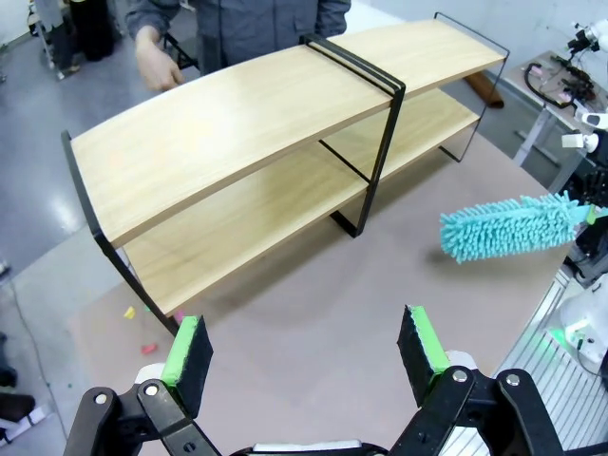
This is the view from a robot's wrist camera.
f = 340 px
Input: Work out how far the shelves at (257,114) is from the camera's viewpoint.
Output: 396 mm, roughly.
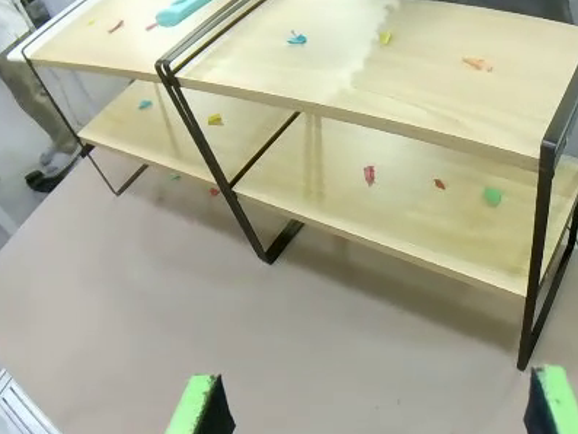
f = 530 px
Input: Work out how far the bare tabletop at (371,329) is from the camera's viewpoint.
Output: 666 mm, roughly.
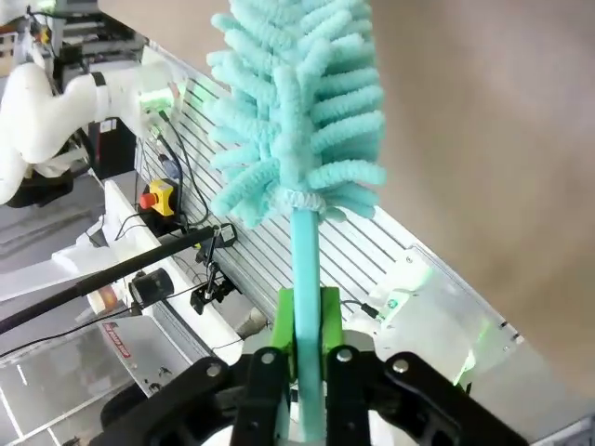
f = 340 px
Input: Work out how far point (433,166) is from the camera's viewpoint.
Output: 287 mm, roughly.
